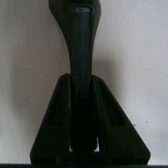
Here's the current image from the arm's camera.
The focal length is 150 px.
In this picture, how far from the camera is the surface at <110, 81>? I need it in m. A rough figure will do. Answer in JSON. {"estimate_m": 0.15}
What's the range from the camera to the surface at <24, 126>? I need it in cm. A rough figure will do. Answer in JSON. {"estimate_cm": 14}
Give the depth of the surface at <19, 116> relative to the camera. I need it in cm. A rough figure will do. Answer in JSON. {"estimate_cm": 14}
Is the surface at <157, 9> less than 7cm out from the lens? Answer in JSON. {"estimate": false}
